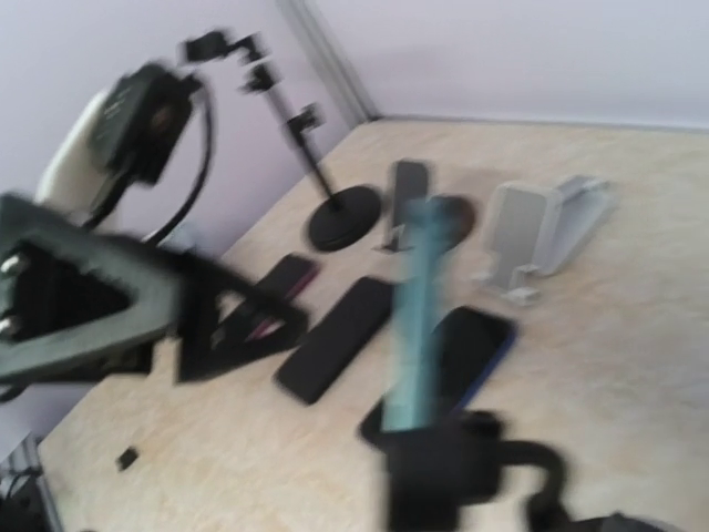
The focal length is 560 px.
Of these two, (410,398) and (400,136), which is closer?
(410,398)

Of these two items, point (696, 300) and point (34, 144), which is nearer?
point (696, 300)

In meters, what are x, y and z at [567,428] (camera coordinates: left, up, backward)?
(-0.150, -0.111, -0.365)

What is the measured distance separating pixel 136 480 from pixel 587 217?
0.53 m

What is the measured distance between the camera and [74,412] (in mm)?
726

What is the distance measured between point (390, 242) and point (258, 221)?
30.5 centimetres

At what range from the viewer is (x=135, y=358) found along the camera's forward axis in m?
0.26

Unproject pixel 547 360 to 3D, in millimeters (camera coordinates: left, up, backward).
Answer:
(-151, -72, -415)

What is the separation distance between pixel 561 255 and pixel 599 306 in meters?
0.07

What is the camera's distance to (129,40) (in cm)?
73.1

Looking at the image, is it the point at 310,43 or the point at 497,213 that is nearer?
the point at 497,213

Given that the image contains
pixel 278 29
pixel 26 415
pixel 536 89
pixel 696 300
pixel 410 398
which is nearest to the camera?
pixel 410 398

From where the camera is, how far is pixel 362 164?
0.81 meters

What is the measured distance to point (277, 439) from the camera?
0.50 meters

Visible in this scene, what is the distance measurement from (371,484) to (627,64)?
489 millimetres

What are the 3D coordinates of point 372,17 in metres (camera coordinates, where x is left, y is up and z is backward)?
(-0.034, 0.360, -0.777)

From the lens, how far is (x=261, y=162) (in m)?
0.90

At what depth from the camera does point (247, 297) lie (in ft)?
0.86

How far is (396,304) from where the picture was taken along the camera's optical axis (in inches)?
21.34

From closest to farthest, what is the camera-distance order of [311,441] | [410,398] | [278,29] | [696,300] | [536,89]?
1. [410,398]
2. [696,300]
3. [311,441]
4. [536,89]
5. [278,29]

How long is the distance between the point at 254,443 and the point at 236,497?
2.15 inches

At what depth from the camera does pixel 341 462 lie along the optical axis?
0.44m

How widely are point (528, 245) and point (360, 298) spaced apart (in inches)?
7.27
